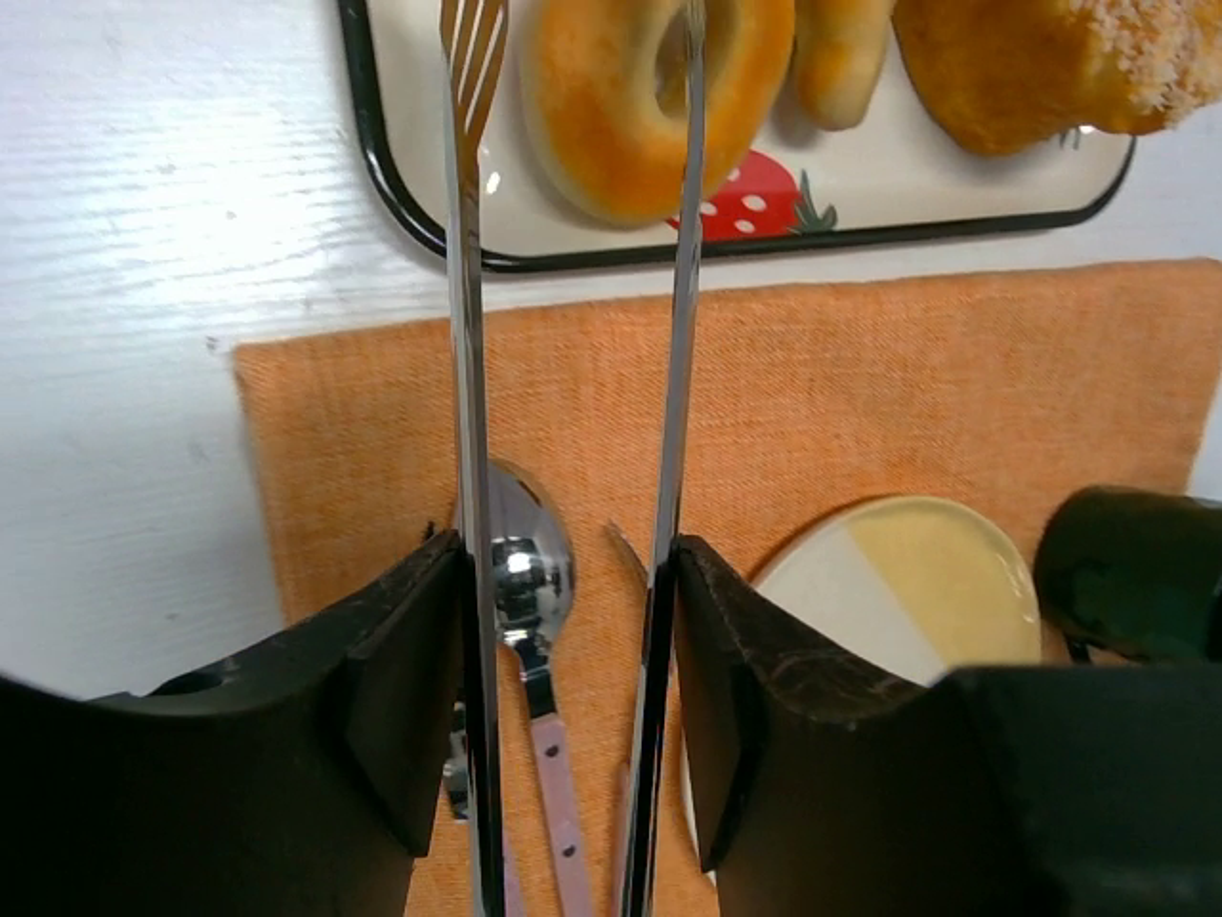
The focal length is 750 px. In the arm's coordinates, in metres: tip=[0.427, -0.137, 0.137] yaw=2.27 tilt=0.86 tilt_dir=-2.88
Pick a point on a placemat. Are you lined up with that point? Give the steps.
Placemat: pixel (999, 392)
Going straight down, the gripper lands at: (434, 478)
Offset right in the picture ≈ 0.261 m
Offset up in the picture ≈ 0.026 m
Picture right, in the arm's axes = (cos(yaw), sin(yaw)) = (cos(2.27), sin(2.27)) = (-0.644, 0.765)
Picture up, in the arm's axes = (-sin(yaw), cos(yaw)) = (-0.765, -0.644)
Move = offset right × picture right + offset up × picture up = 0.261 × (-0.644, 0.765) + 0.026 × (-0.765, -0.644) = (-0.188, 0.183) m
Target = tip + move = (0.427, -0.137) + (-0.188, 0.183) = (0.239, 0.046) m
Distance to move = √((-0.188)² + 0.183²) = 0.262 m
Lined up (within 0.02 m)? 0.262 ≥ 0.02, so no
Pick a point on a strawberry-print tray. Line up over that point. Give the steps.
Strawberry-print tray: pixel (892, 180)
Going straight down, the gripper lands at: (434, 478)
Offset right in the picture ≈ 0.195 m
Offset up in the picture ≈ 0.116 m
Picture right, in the arm's axes = (cos(yaw), sin(yaw)) = (cos(2.27), sin(2.27)) = (-0.644, 0.765)
Picture up, in the arm's axes = (-sin(yaw), cos(yaw)) = (-0.765, -0.644)
Move = offset right × picture right + offset up × picture up = 0.195 × (-0.644, 0.765) + 0.116 × (-0.765, -0.644) = (-0.214, 0.074) m
Target = tip + move = (0.427, -0.137) + (-0.214, 0.074) = (0.213, -0.063) m
Distance to move = √((-0.214)² + 0.074²) = 0.226 m
Lined up already (within 0.02 m)? 0.226 ≥ 0.02, so no
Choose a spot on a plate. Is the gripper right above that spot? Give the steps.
Plate: pixel (909, 581)
Going straight down, the gripper lands at: (434, 478)
Offset right in the picture ≈ 0.214 m
Offset up in the picture ≈ -0.060 m
Picture right, in the arm's axes = (cos(yaw), sin(yaw)) = (cos(2.27), sin(2.27)) = (-0.644, 0.765)
Picture up, in the arm's axes = (-sin(yaw), cos(yaw)) = (-0.765, -0.644)
Move = offset right × picture right + offset up × picture up = 0.214 × (-0.644, 0.765) + (-0.060) × (-0.765, -0.644) = (-0.092, 0.202) m
Target = tip + move = (0.427, -0.137) + (-0.092, 0.202) = (0.335, 0.065) m
Distance to move = √((-0.092)² + 0.202²) = 0.222 m
Lined up (within 0.02 m)? 0.222 ≥ 0.02, so no
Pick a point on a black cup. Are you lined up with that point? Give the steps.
Black cup: pixel (1127, 558)
Going straight down, the gripper lands at: (434, 478)
Offset right in the picture ≈ 0.307 m
Offset up in the picture ≈ -0.050 m
Picture right, in the arm's axes = (cos(yaw), sin(yaw)) = (cos(2.27), sin(2.27)) = (-0.644, 0.765)
Picture up, in the arm's axes = (-sin(yaw), cos(yaw)) = (-0.765, -0.644)
Move = offset right × picture right + offset up × picture up = 0.307 × (-0.644, 0.765) + (-0.050) × (-0.765, -0.644) = (-0.159, 0.267) m
Target = tip + move = (0.427, -0.137) + (-0.159, 0.267) = (0.268, 0.130) m
Distance to move = √((-0.159)² + 0.267²) = 0.311 m
Lined up (within 0.02 m)? 0.311 ≥ 0.02, so no
